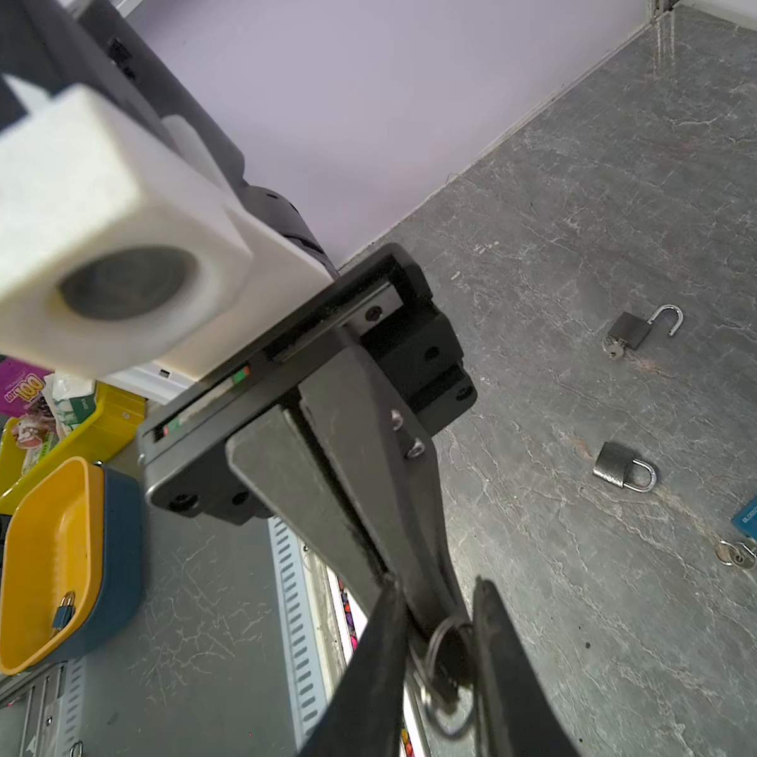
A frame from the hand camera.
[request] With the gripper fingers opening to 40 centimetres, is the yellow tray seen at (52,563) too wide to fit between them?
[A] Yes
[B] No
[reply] [B]
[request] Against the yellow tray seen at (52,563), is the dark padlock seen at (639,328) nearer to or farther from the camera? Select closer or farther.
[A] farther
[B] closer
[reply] [B]
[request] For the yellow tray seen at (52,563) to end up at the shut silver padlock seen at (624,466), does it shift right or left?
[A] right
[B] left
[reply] [A]
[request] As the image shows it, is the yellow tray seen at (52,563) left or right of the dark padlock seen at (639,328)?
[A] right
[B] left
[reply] [B]
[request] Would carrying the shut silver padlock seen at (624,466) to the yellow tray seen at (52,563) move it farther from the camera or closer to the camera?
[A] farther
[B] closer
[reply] [A]
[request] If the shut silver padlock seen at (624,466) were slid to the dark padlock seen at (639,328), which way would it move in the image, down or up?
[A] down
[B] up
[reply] [B]
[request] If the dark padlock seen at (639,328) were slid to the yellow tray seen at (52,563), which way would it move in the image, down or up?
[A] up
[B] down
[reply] [B]
